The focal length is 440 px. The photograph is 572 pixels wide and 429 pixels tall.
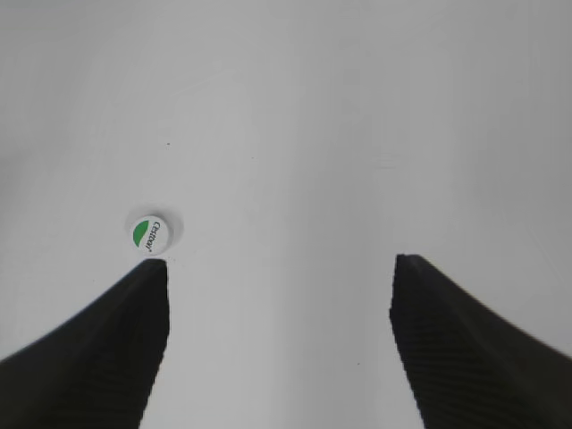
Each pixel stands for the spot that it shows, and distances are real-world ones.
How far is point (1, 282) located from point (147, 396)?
29.3cm

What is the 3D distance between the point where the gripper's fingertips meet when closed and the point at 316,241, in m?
0.228

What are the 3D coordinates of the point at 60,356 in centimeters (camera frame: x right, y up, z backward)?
(-3.8, -2.7, -7.4)

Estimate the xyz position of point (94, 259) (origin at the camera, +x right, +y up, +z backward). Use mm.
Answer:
(-149, -47, -339)

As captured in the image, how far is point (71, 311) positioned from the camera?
1.094 feet

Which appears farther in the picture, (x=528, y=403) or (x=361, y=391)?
(x=361, y=391)

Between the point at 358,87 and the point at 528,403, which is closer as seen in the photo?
the point at 528,403

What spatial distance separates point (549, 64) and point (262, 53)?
0.242 meters

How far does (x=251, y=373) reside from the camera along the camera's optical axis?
0.335m

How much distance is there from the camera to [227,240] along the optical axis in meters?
0.345

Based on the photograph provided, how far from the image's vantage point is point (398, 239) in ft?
1.152

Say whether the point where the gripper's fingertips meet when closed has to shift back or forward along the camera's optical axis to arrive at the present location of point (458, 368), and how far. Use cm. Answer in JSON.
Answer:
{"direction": "back", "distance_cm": 3.8}

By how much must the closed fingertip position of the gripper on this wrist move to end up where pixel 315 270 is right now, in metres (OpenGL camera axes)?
(0.022, -0.032, -0.224)

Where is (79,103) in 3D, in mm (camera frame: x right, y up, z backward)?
(-165, 75, -351)

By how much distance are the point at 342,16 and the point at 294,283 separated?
22.5 cm

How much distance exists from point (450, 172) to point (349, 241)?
0.332 feet

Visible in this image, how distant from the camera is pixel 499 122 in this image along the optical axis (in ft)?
1.200

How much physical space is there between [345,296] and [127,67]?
25.3 cm

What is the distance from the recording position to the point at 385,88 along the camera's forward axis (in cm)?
36.4

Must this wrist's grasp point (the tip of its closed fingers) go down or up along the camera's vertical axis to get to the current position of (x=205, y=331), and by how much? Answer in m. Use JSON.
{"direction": "down", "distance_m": 0.076}

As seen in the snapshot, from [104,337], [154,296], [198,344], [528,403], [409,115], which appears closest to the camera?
[528,403]

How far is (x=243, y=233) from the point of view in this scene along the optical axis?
1.135 feet

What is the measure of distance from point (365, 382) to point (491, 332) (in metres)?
0.283

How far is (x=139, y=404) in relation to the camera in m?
0.100

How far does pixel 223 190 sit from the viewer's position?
349 mm

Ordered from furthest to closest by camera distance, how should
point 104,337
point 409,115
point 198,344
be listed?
1. point 409,115
2. point 198,344
3. point 104,337

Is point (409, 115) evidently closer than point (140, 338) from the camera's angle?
No
